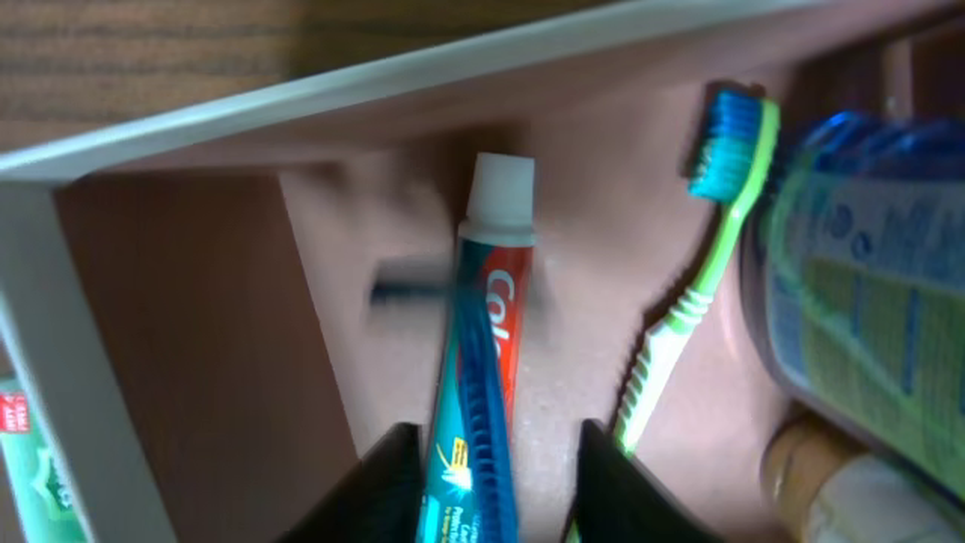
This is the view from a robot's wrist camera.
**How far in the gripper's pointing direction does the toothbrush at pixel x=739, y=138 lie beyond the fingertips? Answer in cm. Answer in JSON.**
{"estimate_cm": 6.8}

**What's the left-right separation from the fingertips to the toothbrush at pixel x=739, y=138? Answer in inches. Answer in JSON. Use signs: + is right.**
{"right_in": 2.8}

